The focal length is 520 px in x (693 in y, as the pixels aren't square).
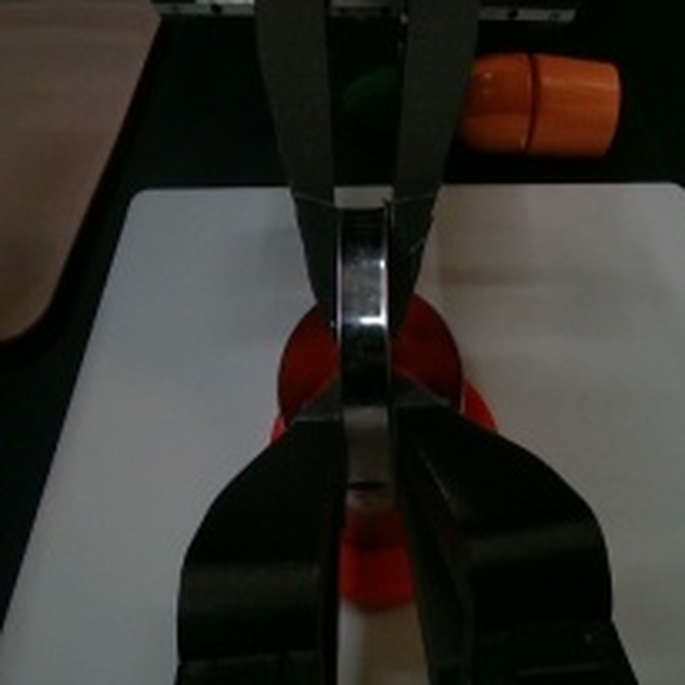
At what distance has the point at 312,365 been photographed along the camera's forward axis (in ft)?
0.513

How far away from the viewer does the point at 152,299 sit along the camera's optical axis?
0.725 ft

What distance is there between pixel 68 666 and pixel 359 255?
12.7 centimetres

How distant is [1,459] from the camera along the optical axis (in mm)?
191

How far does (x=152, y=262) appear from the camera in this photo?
231 mm

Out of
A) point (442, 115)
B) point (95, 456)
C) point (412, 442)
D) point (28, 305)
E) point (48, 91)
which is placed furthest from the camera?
point (48, 91)

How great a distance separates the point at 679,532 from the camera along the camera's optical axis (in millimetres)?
163

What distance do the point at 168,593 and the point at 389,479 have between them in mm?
83

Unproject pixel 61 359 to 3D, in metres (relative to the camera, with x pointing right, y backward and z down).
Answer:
(-0.113, -0.211, 0.005)

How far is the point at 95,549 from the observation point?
172mm

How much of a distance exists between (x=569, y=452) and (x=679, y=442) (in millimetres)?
38

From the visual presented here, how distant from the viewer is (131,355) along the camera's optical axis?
20.7 centimetres

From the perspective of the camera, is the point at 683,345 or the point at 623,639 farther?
the point at 683,345

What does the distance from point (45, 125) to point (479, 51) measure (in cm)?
24.8

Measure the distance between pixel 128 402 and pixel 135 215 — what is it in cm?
8.0

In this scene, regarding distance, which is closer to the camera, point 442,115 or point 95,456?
point 442,115

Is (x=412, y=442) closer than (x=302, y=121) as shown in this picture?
Yes

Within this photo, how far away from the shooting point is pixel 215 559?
7.4cm

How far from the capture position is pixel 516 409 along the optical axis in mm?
187

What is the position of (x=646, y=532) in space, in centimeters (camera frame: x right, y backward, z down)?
(9.6, -16.3, 4.5)

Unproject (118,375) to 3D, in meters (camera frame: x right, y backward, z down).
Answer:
(-0.087, -0.204, 0.010)

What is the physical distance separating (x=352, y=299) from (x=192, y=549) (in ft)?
0.174

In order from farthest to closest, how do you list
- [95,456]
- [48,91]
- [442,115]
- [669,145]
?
[48,91] → [669,145] → [95,456] → [442,115]
